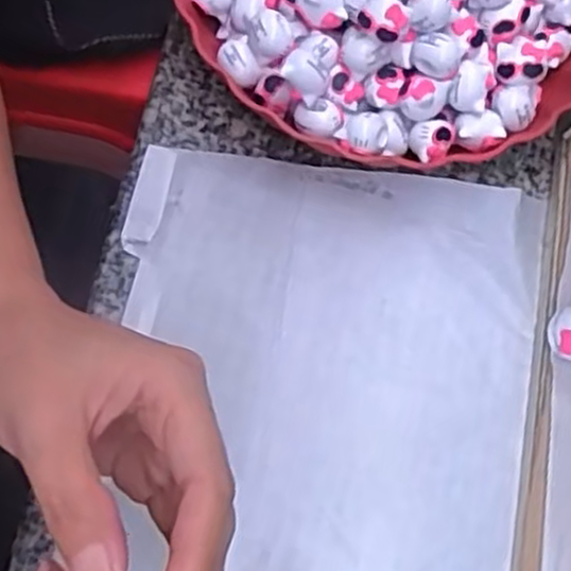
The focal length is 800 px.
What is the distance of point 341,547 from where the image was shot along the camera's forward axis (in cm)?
38.2

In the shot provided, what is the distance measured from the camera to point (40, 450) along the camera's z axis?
0.23m

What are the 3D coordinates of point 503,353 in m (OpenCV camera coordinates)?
(0.113, 0.035, 0.419)

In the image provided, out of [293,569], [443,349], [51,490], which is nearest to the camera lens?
[51,490]

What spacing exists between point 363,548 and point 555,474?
0.10 meters

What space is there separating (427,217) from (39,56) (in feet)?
1.53

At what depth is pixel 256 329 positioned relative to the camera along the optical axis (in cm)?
40.8

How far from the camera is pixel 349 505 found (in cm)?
38.8

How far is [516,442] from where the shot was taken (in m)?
0.41

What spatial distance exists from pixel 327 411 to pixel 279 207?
0.11 meters

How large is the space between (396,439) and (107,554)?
0.20 metres

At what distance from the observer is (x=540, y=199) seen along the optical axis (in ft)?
1.47

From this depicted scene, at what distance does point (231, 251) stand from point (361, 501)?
0.452ft

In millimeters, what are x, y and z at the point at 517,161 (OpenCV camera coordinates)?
(133, -71, 453)

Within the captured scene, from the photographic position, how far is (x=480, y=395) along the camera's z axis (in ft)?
1.35

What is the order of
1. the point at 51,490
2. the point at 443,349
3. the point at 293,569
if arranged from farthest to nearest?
the point at 443,349
the point at 293,569
the point at 51,490

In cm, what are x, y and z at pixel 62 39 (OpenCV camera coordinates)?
(-21.1, -23.2, 73.7)

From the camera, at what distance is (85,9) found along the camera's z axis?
732mm

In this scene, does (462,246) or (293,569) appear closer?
(293,569)

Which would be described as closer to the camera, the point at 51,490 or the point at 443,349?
the point at 51,490

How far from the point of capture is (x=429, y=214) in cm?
42.7

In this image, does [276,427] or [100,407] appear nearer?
[100,407]

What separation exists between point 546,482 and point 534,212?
0.14m
